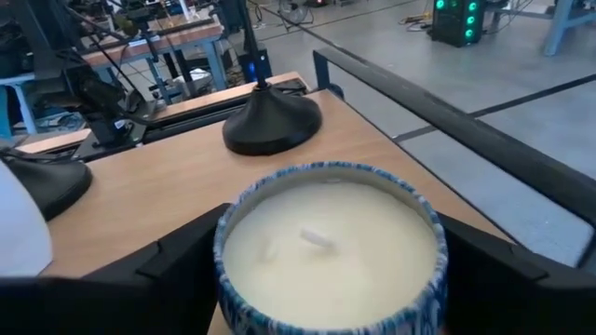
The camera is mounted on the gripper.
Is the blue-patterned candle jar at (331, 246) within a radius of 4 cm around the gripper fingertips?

Yes

